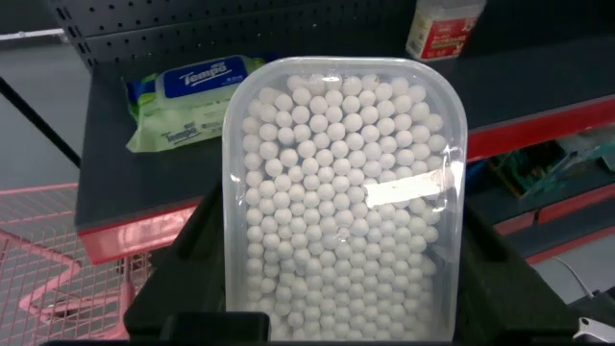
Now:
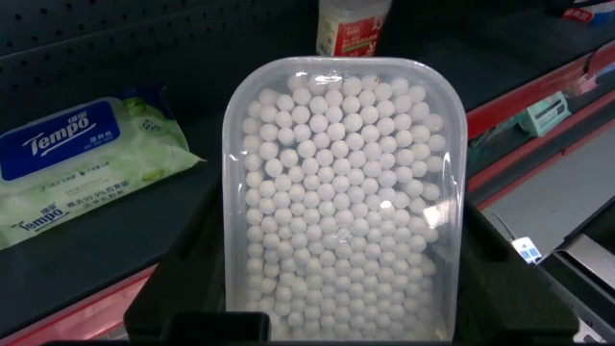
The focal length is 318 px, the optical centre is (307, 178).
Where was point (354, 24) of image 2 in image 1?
[446, 22]
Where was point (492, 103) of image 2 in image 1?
[578, 107]
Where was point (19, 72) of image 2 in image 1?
[171, 40]
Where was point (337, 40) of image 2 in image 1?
[429, 37]
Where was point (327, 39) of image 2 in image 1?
[418, 36]
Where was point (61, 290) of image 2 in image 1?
[187, 187]
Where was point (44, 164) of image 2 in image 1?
[193, 91]
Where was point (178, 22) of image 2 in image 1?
[293, 15]
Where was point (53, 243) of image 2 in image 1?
[184, 156]
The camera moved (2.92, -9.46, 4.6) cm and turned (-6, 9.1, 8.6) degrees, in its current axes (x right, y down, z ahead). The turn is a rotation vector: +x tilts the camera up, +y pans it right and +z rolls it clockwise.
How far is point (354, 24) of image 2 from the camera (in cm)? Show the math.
Same point in image 1: (446, 22)
Lens distortion: small
Without the rotation = (446, 22) rotated by (6, -9.1, -8.6) degrees = (369, -28)
Shift in y = -28 - 24 = -52 px
Pixels from centre = -28 - 178 = -206 px
Depth = (focal length * move down - pixels from centre * move ahead) / shift = (318 * (-9.46) - (-206) * 4.6) / (-52) = (-3008.28 - (-947.6)) / (-52) = -2060.68 / (-52) = 39.6 cm
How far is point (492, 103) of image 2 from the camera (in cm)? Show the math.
Same point in image 1: (578, 107)
Lens distortion: small
Without the rotation = (578, 107) rotated by (6, -9.1, -8.6) degrees = (494, 47)
Shift in y = 47 - 103 = -56 px
Pixels from centre = 47 - 178 = -131 px
Depth = (focal length * move down - pixels from centre * move ahead) / shift = (318 * (-9.46) - (-131) * 4.6) / (-56) = (-3008.28 - (-602.6)) / (-56) = -2405.68 / (-56) = 43.0 cm
